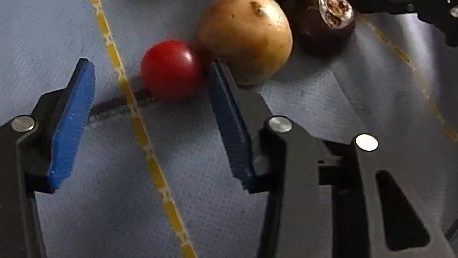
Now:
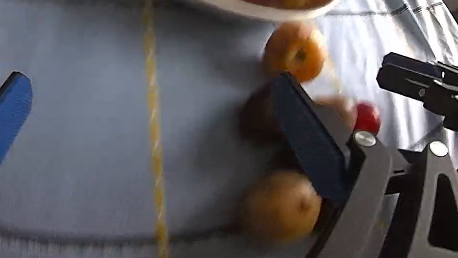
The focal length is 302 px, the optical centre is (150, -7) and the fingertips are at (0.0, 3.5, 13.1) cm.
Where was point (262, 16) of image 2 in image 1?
out of view
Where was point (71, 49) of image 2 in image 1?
out of view
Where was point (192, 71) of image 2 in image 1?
out of view
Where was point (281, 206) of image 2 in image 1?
[233, 13]
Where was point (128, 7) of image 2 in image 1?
out of view
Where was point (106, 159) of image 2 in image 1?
[52, 35]
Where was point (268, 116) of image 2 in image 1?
out of view
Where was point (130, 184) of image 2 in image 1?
[81, 51]
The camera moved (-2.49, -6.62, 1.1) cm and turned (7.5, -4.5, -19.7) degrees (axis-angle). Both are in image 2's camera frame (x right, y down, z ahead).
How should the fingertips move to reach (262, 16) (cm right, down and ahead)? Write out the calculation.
Same point in image 1: out of view, so can't triangulate
Depth ≈ 19.7 cm
Right of the camera ≈ 7.6 cm
Down from the camera ≈ 1.6 cm
Offset = (right, down, depth) - fingertips = (7.6, 1.6, 19.7) - (0.0, 3.5, 13.1) = (7.6, -1.9, 6.6) cm
Is that point where the fingertips would close? no
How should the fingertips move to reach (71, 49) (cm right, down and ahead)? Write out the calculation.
Same point in image 1: out of view, so can't triangulate
Depth ≈ 19.3 cm
Right of the camera ≈ -5.2 cm
Down from the camera ≈ 3.8 cm
Offset = (right, down, depth) - fingertips = (-5.2, 3.8, 19.3) - (0.0, 3.5, 13.1) = (-5.2, 0.3, 6.2) cm
Is that point where the fingertips would close? no
